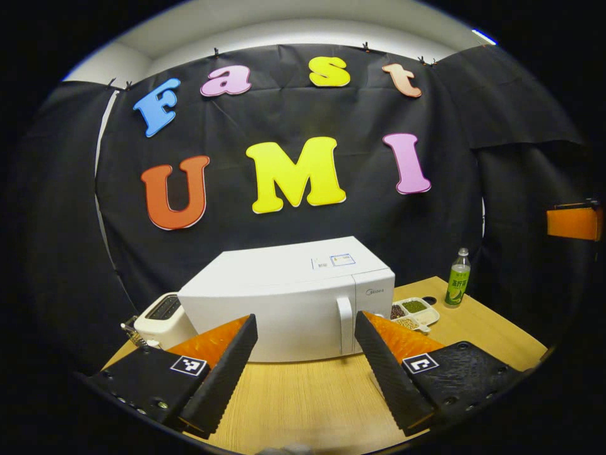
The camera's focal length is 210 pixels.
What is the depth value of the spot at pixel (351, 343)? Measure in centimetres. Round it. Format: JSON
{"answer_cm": 31}
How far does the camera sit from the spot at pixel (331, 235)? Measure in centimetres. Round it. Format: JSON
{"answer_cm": 74}
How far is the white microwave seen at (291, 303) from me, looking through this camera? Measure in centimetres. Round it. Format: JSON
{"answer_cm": 29}
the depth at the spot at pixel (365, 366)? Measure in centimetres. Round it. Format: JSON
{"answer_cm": 32}
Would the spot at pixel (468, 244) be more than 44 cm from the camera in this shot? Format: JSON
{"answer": true}
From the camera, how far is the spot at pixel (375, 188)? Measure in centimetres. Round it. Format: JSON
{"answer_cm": 71}
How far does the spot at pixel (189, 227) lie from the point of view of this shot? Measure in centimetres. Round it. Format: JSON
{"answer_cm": 65}
